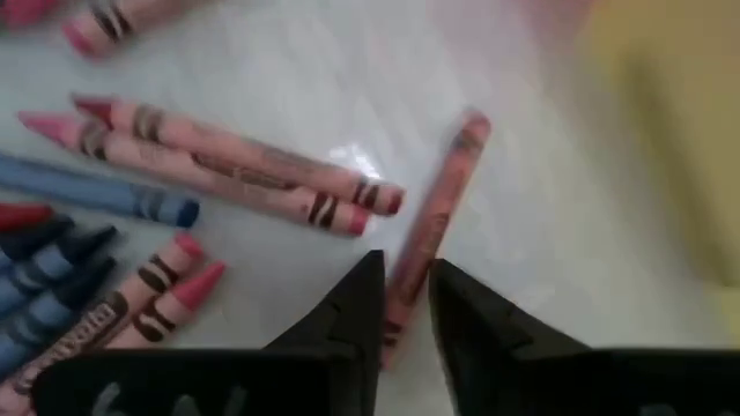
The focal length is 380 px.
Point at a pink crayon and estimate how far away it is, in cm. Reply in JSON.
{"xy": [286, 200], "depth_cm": 10.3}
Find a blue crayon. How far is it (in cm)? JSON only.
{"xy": [119, 197], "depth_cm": 9.6}
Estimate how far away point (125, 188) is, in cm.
9.8
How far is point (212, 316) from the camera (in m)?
0.102
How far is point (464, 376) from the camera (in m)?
0.076
